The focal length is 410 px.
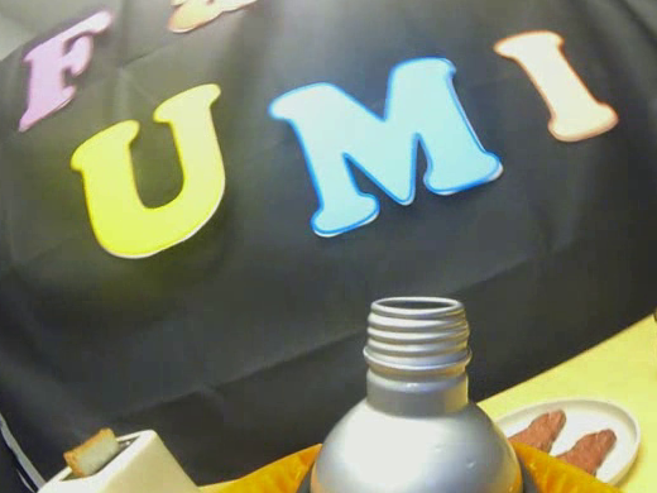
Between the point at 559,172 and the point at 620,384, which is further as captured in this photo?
the point at 559,172

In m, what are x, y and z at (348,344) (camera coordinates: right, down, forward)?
(0.027, 0.170, 0.617)

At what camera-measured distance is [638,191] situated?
0.644 metres

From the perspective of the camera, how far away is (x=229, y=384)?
61.6cm

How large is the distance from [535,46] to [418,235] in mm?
539

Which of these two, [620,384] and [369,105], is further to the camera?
[369,105]

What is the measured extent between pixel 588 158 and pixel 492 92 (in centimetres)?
23.1

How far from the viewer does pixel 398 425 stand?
96 millimetres

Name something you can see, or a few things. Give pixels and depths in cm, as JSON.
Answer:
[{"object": "white plate", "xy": [608, 416], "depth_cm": 33.8}, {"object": "white toaster", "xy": [128, 479], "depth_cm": 32.8}, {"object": "silver metal bottle", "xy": [416, 473], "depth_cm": 8.5}]

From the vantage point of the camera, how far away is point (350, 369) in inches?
24.11

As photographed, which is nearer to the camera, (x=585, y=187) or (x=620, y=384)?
(x=620, y=384)

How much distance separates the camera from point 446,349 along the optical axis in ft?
0.318

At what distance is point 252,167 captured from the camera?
0.658 m

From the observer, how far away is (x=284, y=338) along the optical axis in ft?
2.040

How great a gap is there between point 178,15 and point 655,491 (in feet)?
3.732

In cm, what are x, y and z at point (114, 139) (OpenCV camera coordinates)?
(-40.8, -23.2, 67.8)

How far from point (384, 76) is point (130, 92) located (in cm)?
48.5

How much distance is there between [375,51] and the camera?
686 millimetres
